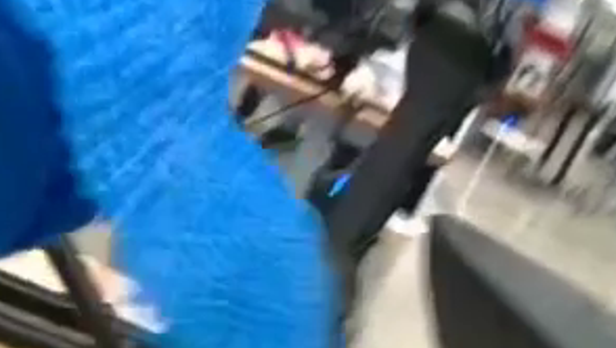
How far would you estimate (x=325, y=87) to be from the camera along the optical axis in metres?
2.179

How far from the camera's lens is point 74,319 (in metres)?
0.628

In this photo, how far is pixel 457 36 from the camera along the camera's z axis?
56.3 centimetres

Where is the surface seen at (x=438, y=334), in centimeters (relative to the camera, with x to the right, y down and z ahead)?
(1.9, 2.3, 10.0)

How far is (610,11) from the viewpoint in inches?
190.92

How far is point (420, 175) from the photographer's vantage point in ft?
1.930

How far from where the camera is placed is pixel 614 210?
15.972 feet

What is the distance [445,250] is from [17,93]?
6.1cm

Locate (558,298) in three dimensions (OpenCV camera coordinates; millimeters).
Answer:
(28, 14, 76)

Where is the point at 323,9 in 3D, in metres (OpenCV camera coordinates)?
(0.005, -0.053, 0.213)

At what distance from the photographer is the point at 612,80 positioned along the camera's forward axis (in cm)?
486.1

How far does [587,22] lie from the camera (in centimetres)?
494.4

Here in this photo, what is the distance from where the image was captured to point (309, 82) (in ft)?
7.097
